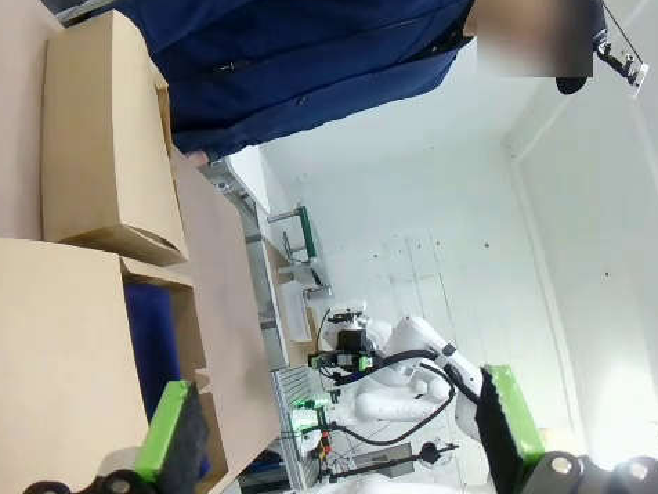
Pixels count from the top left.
[request] What's the distance to point (31, 260) from the camera position in feet?
[reply] 0.9
[request] distance from camera to point (112, 241) in feet?
[reply] 1.4
[request] Tell me which of point (430, 114) and point (646, 386) sits nearer to the lens.
[reply] point (646, 386)
[request] What's the distance between point (31, 260) and point (112, 241) in feet?
[reply] 0.5
[request] What's the camera's distance to point (608, 406) in feet?
[reply] 8.5
[request] How much farther from the viewer is point (563, 240) than point (633, 385) in feet?
[reply] 2.4
[request] Taking depth into account, what's the distance between point (563, 240) and point (608, 406) in feet?
[reply] 3.6
[request] What's the as-the-crow-flies distance from point (430, 114) to point (633, 385) in feet?
[reply] 7.2
